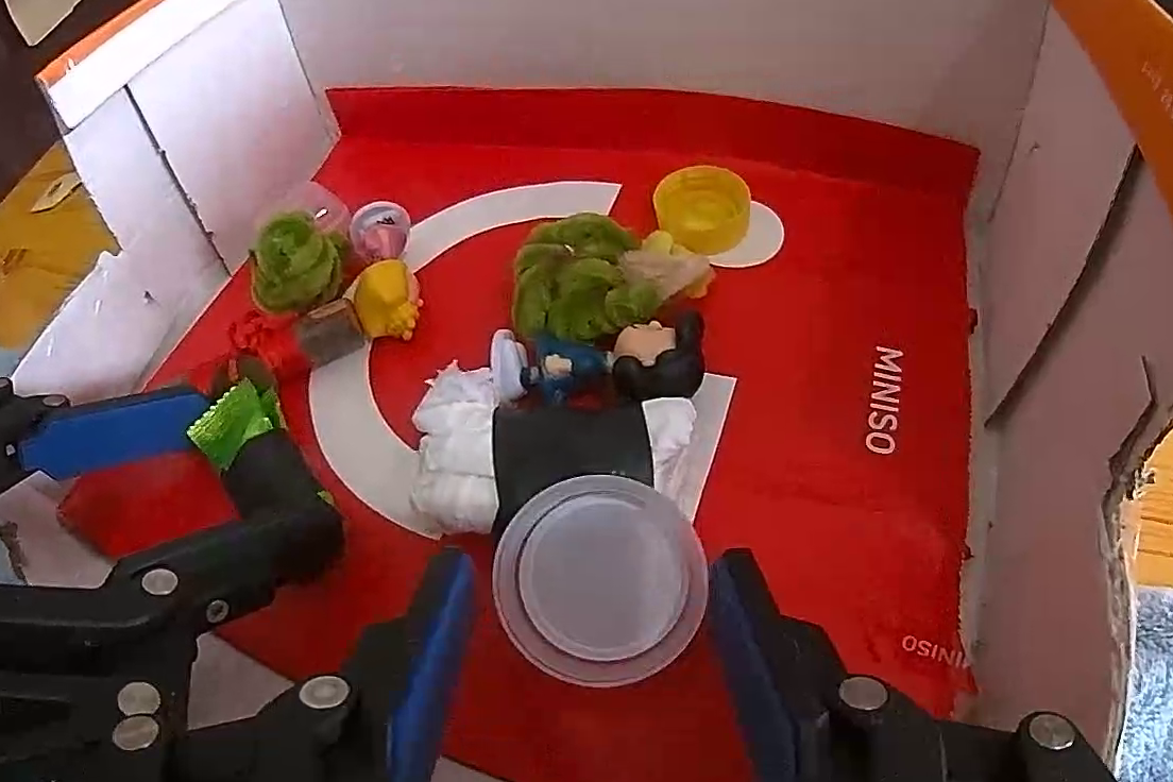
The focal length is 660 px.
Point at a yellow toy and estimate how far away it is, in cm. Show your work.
Position in the image: (389, 294)
Edges: (385, 260), (385, 336)
Size in the image = 336 − 260 = 76 px
Real size ≈ 2.2 cm
Distance = focal length × real size ÷ size in the image = 660 × 2.2 ÷ 76 = 19.1 cm
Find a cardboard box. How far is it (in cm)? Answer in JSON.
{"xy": [1133, 189], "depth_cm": 8.6}
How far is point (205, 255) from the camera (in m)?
0.22
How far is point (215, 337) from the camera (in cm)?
20.7
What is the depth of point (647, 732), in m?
0.12
